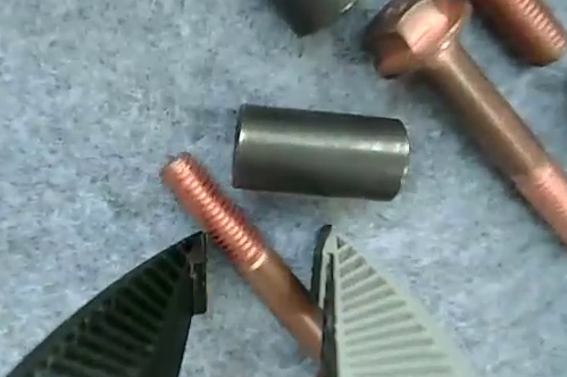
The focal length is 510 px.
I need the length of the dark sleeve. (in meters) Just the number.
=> 0.033
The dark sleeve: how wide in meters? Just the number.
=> 0.017
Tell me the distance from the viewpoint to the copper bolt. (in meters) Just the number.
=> 0.104
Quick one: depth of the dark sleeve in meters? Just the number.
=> 0.098
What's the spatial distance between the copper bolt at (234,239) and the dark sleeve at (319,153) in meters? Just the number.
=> 0.024
